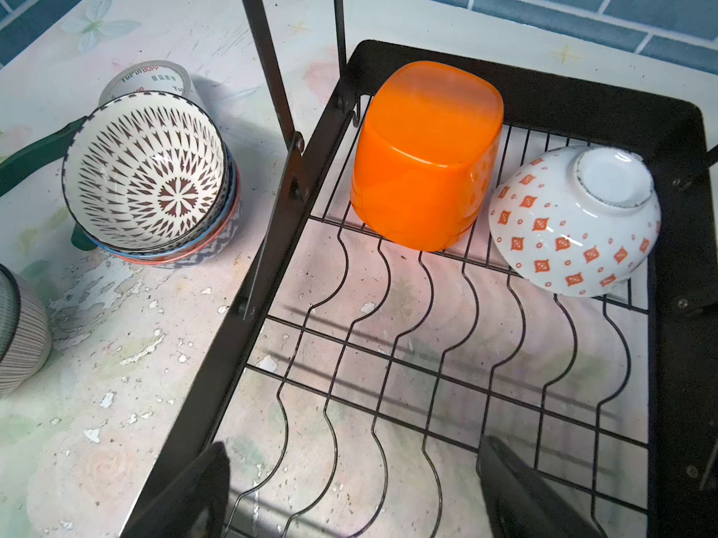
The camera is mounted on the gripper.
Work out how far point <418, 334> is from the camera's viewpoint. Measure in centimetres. 24.8 cm
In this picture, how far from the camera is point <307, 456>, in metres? 0.218 m
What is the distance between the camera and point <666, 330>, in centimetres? 21.5 cm
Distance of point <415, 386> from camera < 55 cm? yes
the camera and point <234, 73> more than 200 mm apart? yes
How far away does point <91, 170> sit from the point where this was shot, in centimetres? 22.6 cm
